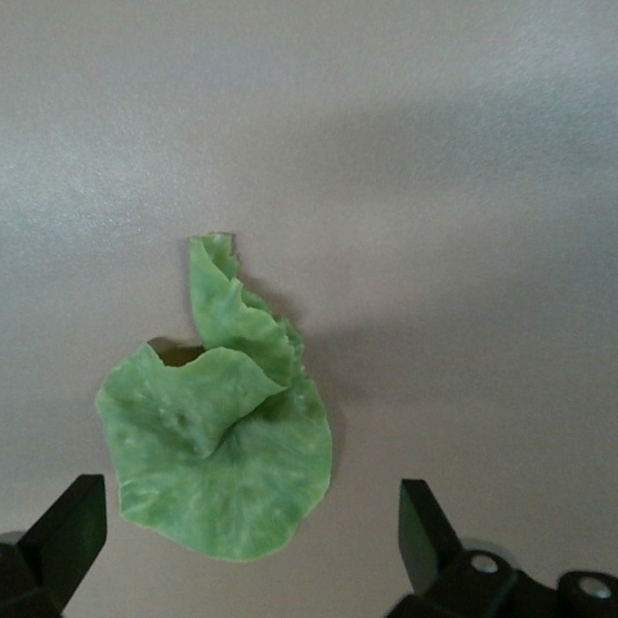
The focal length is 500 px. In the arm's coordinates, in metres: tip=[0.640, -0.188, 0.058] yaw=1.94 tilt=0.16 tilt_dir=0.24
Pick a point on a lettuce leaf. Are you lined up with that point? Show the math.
Lettuce leaf: at (218, 435)
Going straight down, the gripper lands at: (263, 426)
Error right in the image ≈ -0.019 m
Error up in the image ≈ -0.002 m
Image right, in the arm's axes = (cos(yaw), sin(yaw)) = (cos(1.94), sin(1.94)) = (-0.361, 0.933)
Image up, in the arm's axes = (-sin(yaw), cos(yaw)) = (-0.933, -0.361)
Move = error right × image right + error up × image up = -0.019 × (-0.361, 0.933) + (-0.002) × (-0.933, -0.361) = (0.009, -0.017) m
Goal = tip + move = (0.640, -0.188) + (0.009, -0.017) = (0.649, -0.205) m
Distance to move = √(0.009² + (-0.017)²) = 0.019 m
Lined up (within 0.02 m)? 0.019 < 0.02, so yes
